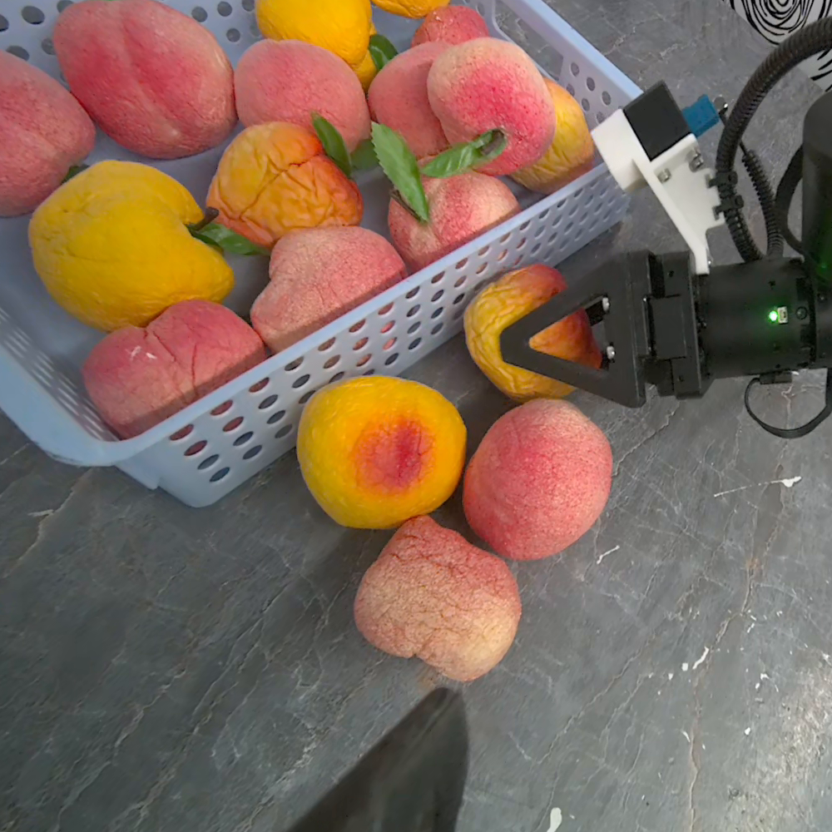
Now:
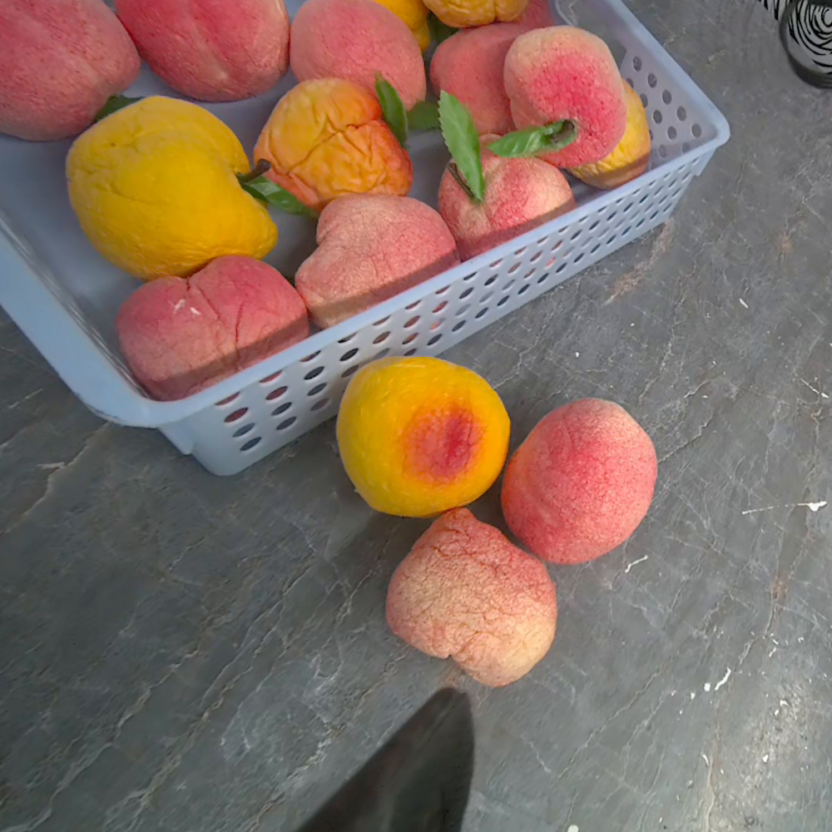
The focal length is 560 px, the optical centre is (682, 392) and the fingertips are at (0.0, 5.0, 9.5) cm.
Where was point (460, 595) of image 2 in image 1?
[416, 596]
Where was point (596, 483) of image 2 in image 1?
[544, 479]
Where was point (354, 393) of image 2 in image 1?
[307, 417]
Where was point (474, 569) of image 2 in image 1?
[430, 571]
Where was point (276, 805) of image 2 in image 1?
[267, 808]
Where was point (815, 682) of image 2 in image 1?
[796, 654]
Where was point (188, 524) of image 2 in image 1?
[170, 555]
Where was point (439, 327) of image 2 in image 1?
[393, 346]
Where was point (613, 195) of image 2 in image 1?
[555, 198]
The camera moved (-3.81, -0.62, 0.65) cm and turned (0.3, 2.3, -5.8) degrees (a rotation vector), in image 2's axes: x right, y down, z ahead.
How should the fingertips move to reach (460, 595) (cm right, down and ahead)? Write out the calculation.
Same point in image 1: (416, 596)
Lens distortion: small
Corrected for the turn = (416, 596) rotated by (-0.3, -2.3, 5.8) degrees = (367, 574)
Shift in x = 367 - 460 = -93 px
Pixels from centre = 367 - 682 = -315 px
Depth = (focal length * move right - pixels from centre * move ahead) / shift = (560 * (-3.81) - (-315) * 0.65) / (-93) = (-2133.6 - (-204.75)) / (-93) = -1928.85 / (-93) = 20.7 cm
Right of the camera ≈ -8.2 cm
Down from the camera ≈ 7.0 cm
Offset = (right, down, depth) - fingertips = (-8.2, 7.0, 20.7) - (0.0, 5.0, 9.5) = (-8.2, 2.0, 11.2) cm
Between the fingers? no
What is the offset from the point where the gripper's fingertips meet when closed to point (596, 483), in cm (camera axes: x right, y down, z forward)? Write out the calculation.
Same point in image 1: (544, 479)
Lens distortion: small
Corrected for the turn = (544, 479) rotated by (-0.3, -2.3, 5.8) degrees = (511, 467)
Shift in x = 511 - 596 = -85 px
Pixels from centre = 511 - 682 = -171 px
Depth = (focal length * move right - pixels from centre * move ahead) / shift = (560 * (-3.81) - (-171) * 0.65) / (-85) = (-2133.6 - (-111.15)) / (-85) = -2022.45 / (-85) = 23.8 cm
Right of the camera ≈ -3.7 cm
Down from the camera ≈ 3.6 cm
Offset = (right, down, depth) - fingertips = (-3.7, 3.6, 23.8) - (0.0, 5.0, 9.5) = (-3.7, -1.4, 14.3) cm
Between the fingers? no
